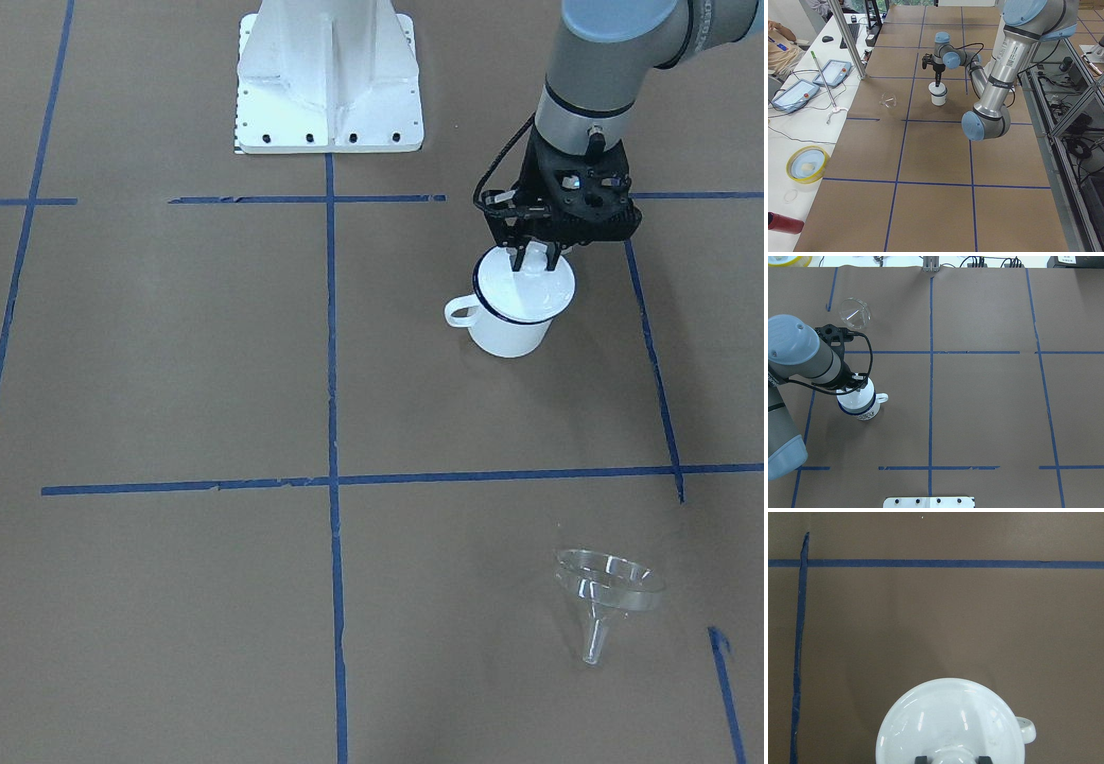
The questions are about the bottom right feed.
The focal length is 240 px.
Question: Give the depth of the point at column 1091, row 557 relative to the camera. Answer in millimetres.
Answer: Maybe 304 mm.

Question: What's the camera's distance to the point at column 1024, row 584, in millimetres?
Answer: That's 301 mm.

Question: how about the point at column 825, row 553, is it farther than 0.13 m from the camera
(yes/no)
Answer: yes

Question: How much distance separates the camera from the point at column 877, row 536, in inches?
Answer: Looks like 12.0 in.

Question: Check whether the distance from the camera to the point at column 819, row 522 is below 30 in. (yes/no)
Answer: yes

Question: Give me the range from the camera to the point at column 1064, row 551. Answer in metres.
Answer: It's roughly 0.304 m from the lens.

